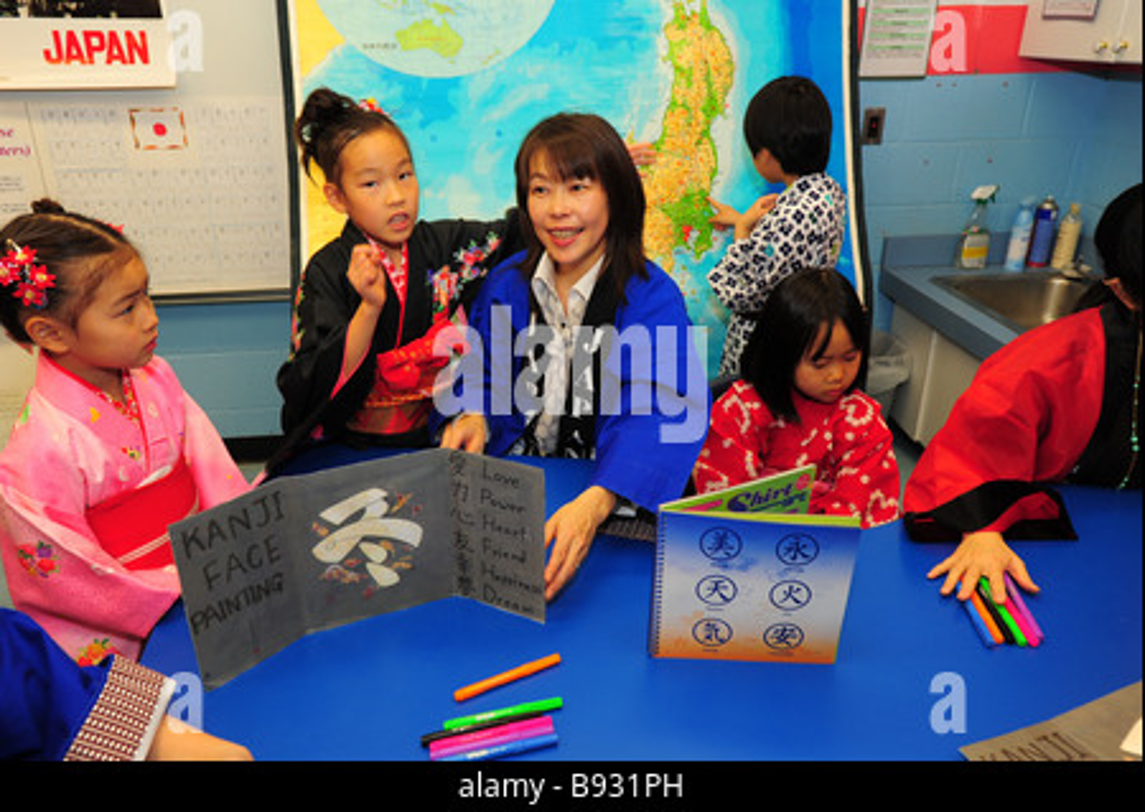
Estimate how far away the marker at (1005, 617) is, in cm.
109.6
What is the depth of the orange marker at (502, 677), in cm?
101.0
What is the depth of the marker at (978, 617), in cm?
110.8
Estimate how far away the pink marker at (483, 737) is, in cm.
92.3
